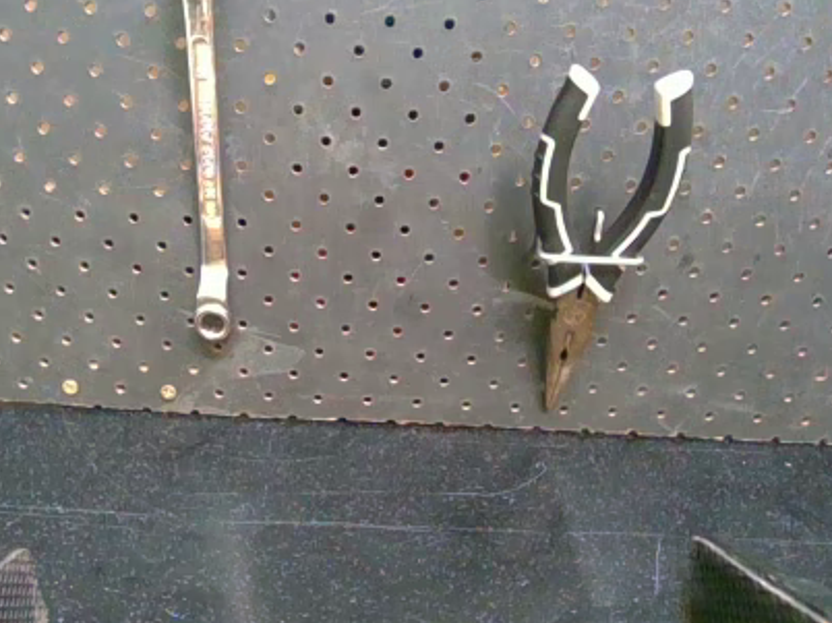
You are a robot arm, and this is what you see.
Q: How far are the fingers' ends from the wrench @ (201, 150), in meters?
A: About 0.250 meters.
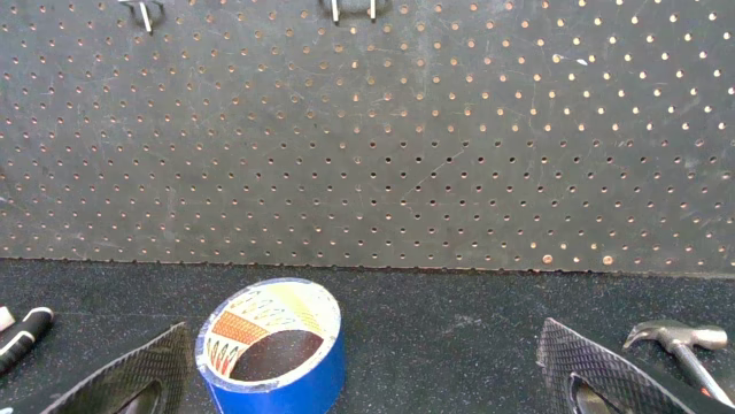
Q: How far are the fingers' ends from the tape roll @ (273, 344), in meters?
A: About 0.216 meters.
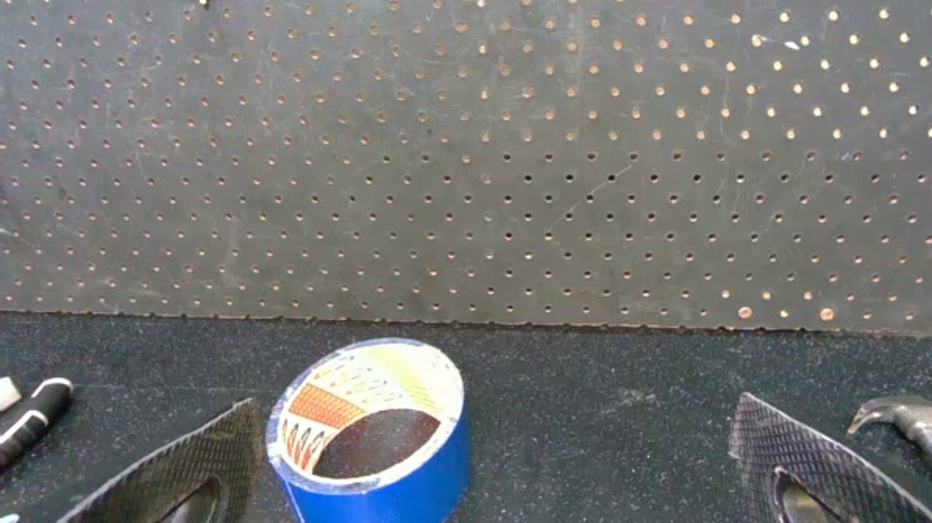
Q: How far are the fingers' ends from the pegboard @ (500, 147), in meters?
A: About 0.236 meters.
